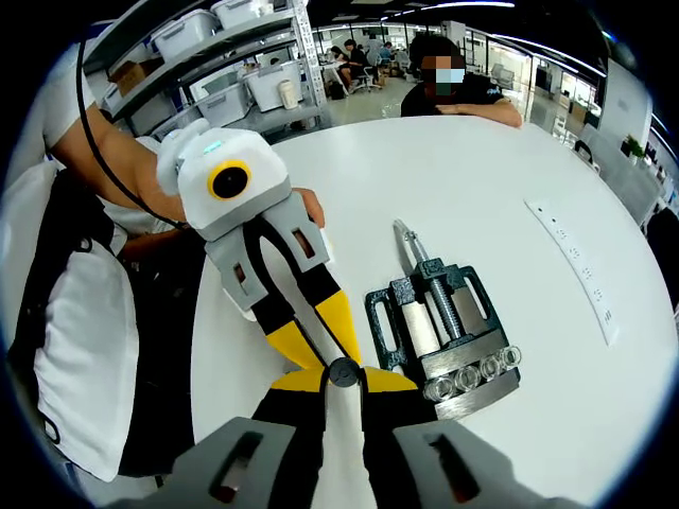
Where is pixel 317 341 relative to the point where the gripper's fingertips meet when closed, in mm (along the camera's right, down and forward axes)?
(-31, 22, 99)

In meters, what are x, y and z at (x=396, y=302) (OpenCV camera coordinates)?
(0.053, 0.041, 0.216)

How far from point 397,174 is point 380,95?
371.1 centimetres

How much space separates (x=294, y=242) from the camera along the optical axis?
0.151 meters

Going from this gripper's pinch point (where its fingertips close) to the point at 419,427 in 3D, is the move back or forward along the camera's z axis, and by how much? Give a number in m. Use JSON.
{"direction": "back", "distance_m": 0.075}

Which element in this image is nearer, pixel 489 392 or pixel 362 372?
pixel 362 372

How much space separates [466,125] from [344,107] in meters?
2.942

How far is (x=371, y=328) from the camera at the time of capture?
0.223 m

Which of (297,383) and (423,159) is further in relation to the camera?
(423,159)

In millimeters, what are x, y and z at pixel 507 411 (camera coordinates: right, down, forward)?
(165, 151, 140)

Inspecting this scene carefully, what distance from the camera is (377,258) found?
0.901 ft

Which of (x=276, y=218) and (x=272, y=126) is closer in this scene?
(x=276, y=218)

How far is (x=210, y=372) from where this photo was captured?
0.705ft

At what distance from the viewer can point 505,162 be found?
0.370m

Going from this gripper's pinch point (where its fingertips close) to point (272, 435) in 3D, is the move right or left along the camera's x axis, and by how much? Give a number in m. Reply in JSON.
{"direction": "left", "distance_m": 0.024}

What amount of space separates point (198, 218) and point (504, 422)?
316 millimetres

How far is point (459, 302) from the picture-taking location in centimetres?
19.8

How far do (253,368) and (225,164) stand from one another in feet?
0.676

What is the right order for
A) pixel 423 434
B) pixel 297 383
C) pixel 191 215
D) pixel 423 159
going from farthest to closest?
pixel 423 159, pixel 191 215, pixel 297 383, pixel 423 434

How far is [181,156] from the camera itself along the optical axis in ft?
0.335

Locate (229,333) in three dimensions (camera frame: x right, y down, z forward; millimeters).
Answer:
(-141, 89, 244)

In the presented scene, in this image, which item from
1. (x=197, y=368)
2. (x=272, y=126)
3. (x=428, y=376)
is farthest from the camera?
(x=272, y=126)

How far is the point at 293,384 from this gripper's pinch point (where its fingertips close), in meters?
0.050

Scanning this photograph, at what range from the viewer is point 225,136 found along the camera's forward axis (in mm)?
106

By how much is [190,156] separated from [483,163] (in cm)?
49.2

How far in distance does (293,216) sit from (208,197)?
0.206 feet

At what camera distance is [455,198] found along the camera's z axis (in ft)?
1.040
